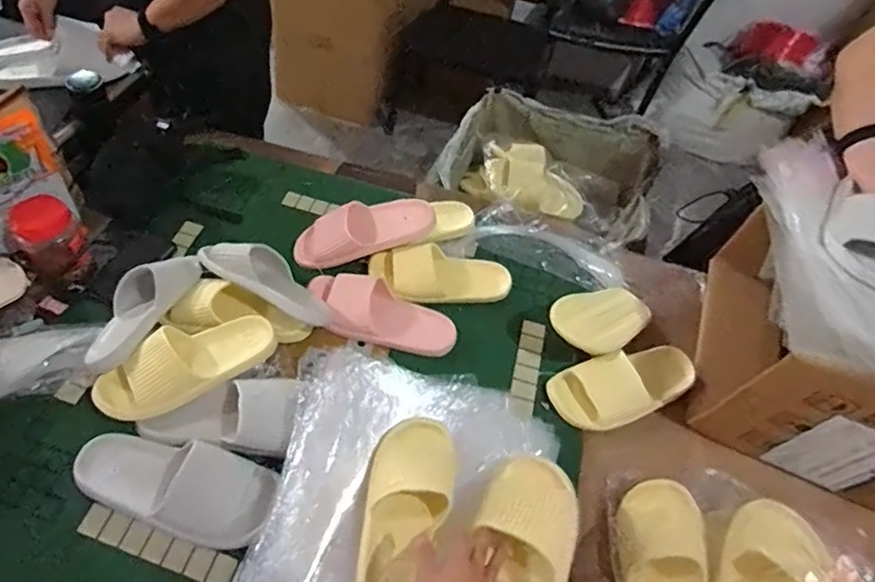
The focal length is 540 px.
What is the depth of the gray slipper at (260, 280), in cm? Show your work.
Opposite edges: (199, 249), (329, 321)
Actual size across the line of sight ≈ 24.2 cm
Size in pixels = √((329 − 199)² + (321 − 249)²) = 149 px
Depth = focal length × actual size ÷ size in pixels = 540 × 24.2 ÷ 149 = 87.7 cm
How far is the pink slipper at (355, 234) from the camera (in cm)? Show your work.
Opposite edges: (293, 252), (433, 209)
Actual size across the line of sight ≈ 26.5 cm
Size in pixels = √((433 − 293)² + (252 − 209)²) = 146 px
Depth = focal length × actual size ÷ size in pixels = 540 × 26.5 ÷ 146 = 98.0 cm
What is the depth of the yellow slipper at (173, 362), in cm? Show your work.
Opposite edges: (95, 407), (263, 316)
Actual size across the line of sight ≈ 28.4 cm
Size in pixels = √((263 − 95)² + (407 − 316)²) = 191 px
Depth = focal length × actual size ÷ size in pixels = 540 × 28.4 ÷ 191 = 80.3 cm
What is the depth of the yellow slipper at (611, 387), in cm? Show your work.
Opposite edges: (556, 411), (690, 358)
Actual size across the line of sight ≈ 22.7 cm
Size in pixels = √((690 − 556)² + (411 − 358)²) = 144 px
Depth = focal length × actual size ÷ size in pixels = 540 × 22.7 ÷ 144 = 85.1 cm
